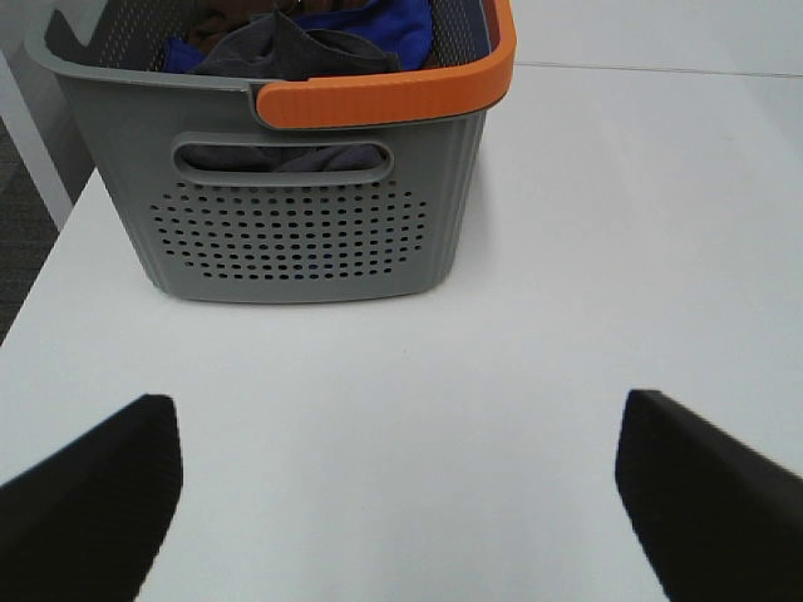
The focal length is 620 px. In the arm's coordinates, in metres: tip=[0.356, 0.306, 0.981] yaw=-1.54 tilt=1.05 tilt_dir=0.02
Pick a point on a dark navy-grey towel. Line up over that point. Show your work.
Dark navy-grey towel: at (295, 52)
Going straight down, the gripper lands: below the image
Offset right in the image ~ -0.071 m
Offset up in the image ~ 0.379 m
Image right, in the arm's axes = (cos(yaw), sin(yaw)) = (cos(-1.54), sin(-1.54)) = (0.031, -1.000)
Image up, in the arm's axes = (-sin(yaw), cos(yaw)) = (1.000, 0.031)
Move = offset right * image right + offset up * image up = -0.071 * (0.031, -1.000) + 0.379 * (1.000, 0.031) = (0.377, 0.083) m
New position = tip + move = (0.356, 0.306) + (0.377, 0.083) = (0.733, 0.389) m
Length of the move = sqrt(0.377**2 + 0.083**2) = 0.386 m
Lined up before the move (within 0.02 m)? 0.386 >= 0.02, so no
